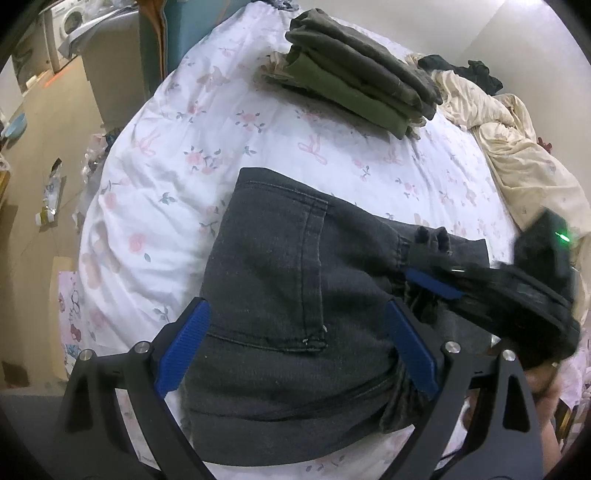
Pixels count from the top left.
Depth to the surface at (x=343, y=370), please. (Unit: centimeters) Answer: 16.3 centimeters
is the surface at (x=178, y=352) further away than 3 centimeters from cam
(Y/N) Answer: Y
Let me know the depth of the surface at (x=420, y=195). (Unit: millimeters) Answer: 361 millimeters
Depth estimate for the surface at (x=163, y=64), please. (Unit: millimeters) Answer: 254 millimeters
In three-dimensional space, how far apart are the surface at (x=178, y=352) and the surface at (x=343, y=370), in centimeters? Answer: 14.0 centimeters
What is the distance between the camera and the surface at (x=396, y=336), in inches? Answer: 3.7 inches
